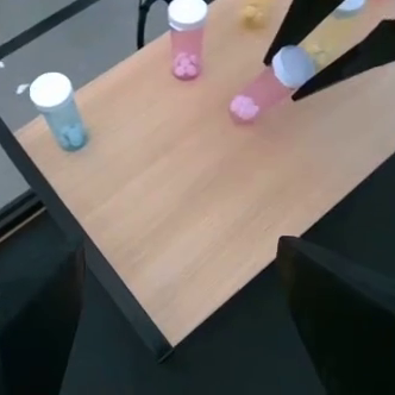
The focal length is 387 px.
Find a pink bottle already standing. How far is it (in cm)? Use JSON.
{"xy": [186, 36], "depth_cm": 26.5}
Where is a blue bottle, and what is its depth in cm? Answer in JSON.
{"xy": [57, 109], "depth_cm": 24.3}
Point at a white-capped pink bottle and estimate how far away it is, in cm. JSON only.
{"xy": [262, 90], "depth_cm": 24.9}
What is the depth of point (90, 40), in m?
1.668
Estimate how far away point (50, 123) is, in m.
0.258
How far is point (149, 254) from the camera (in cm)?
25.5
